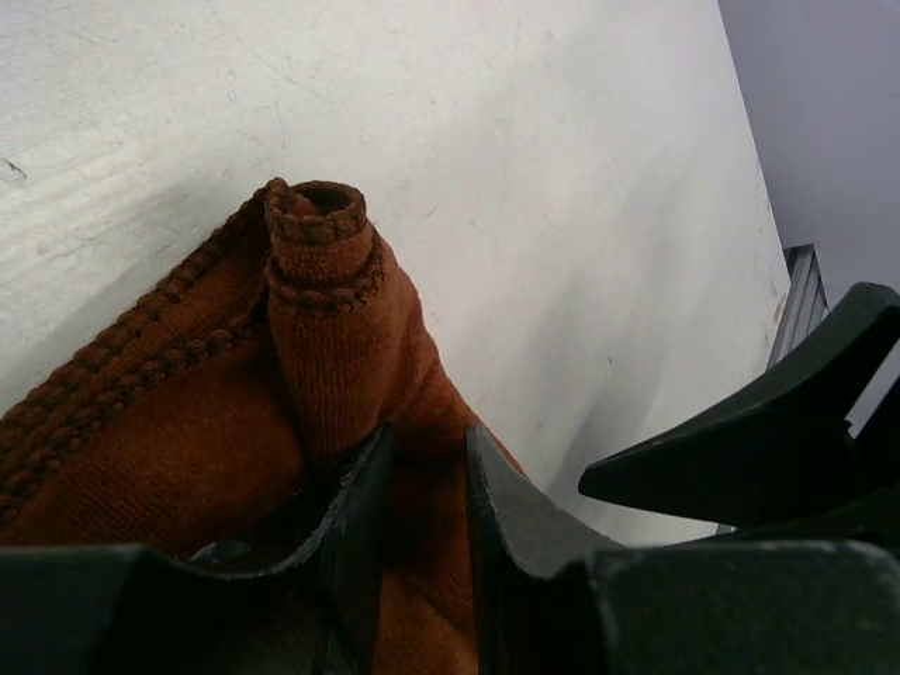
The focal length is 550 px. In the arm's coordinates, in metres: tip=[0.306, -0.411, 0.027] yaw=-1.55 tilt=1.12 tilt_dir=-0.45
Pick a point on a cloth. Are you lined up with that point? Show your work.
Cloth: at (283, 343)
Going straight down, the gripper lands at: (428, 432)
Offset right in the image ≈ -0.047 m
Offset up in the image ≈ 0.021 m
Image right, in the arm's axes = (cos(yaw), sin(yaw)) = (cos(-1.55), sin(-1.55)) = (0.021, -1.000)
Image up, in the arm's axes = (-sin(yaw), cos(yaw)) = (1.000, 0.021)
Move = offset right * image right + offset up * image up = -0.047 * (0.021, -1.000) + 0.021 * (1.000, 0.021) = (0.020, 0.047) m
New position = tip + move = (0.306, -0.411) + (0.020, 0.047) = (0.326, -0.364) m
Distance to move = sqrt(0.020^2 + 0.047^2) = 0.051 m
Lined up (within 0.02 m)? 0.051 >= 0.02, so no
